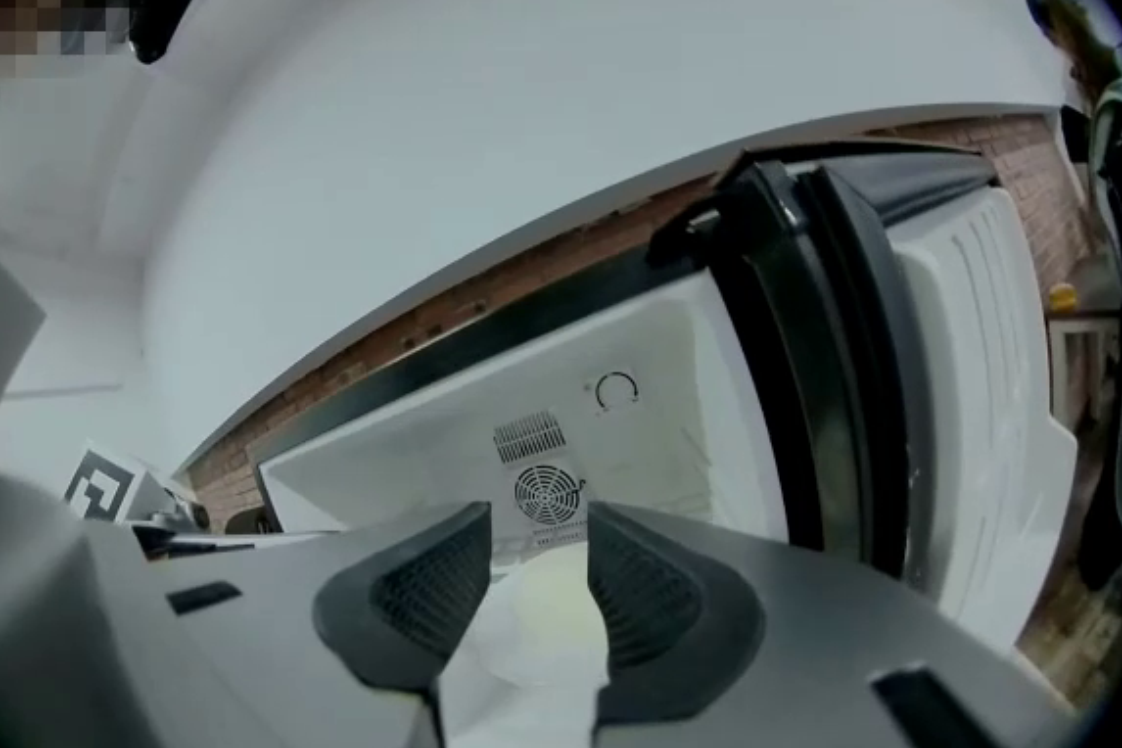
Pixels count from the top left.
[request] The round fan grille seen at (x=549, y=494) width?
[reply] 7.7 cm.
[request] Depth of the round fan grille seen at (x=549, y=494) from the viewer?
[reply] 33.9 cm.
